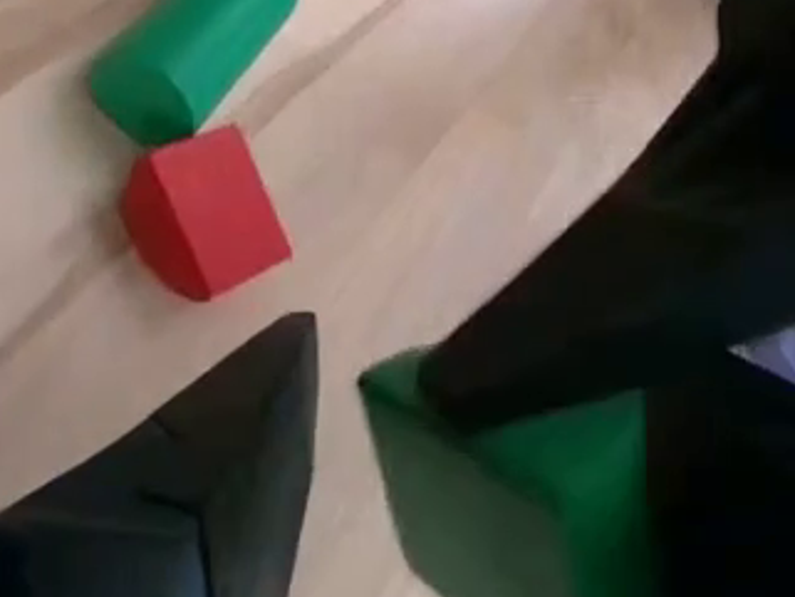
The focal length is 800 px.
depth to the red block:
19.4 cm
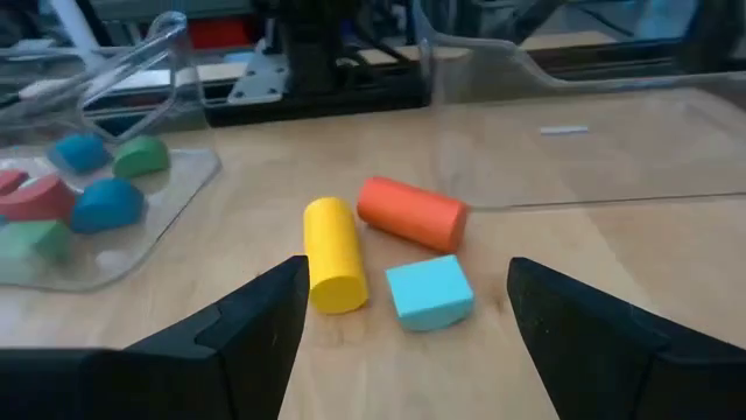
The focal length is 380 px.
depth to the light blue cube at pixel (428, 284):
17.9 cm
